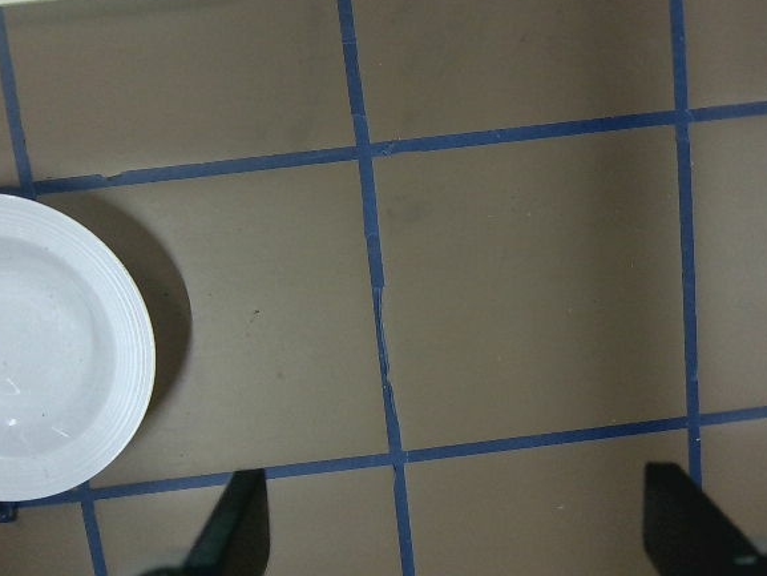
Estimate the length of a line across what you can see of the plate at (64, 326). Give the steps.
Actual span: about 19.9 cm
Opposite edges: (66, 216), (66, 490)
Span in pixels = 490 - 216 = 274 px
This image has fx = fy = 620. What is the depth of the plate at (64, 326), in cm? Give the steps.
Depth = focal length * actual span / span in pixels = 620 * 19.9 / 274 = 45.0 cm
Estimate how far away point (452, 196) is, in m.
0.461
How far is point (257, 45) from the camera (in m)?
0.441
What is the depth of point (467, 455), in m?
0.489
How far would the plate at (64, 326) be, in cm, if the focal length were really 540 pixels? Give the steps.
Depth = focal length * actual span / span in pixels = 540 * 19.9 / 274 = 39.2 cm
